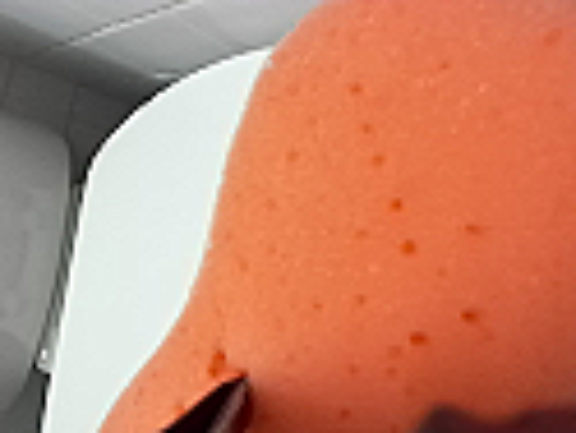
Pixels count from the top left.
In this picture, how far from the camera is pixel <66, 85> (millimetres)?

587

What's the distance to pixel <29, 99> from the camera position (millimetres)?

574

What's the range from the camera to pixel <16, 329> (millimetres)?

364

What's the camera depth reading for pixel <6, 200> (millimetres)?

364

